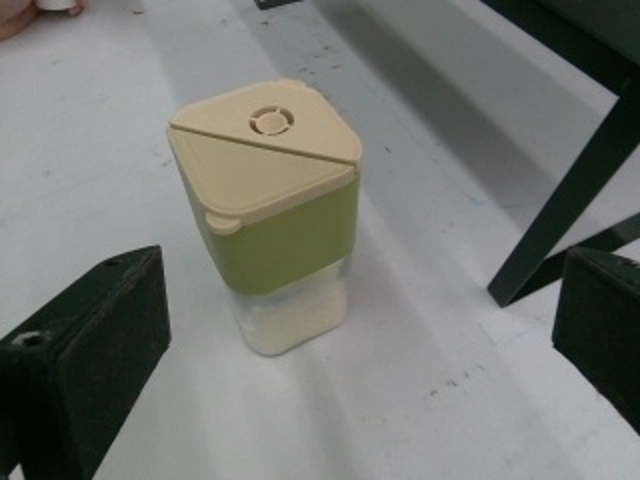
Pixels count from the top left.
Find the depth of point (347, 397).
22.3 cm
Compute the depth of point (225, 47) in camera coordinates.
40.7 cm
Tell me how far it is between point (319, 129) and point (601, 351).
11.0 cm
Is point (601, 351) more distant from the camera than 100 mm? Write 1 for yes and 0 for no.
0
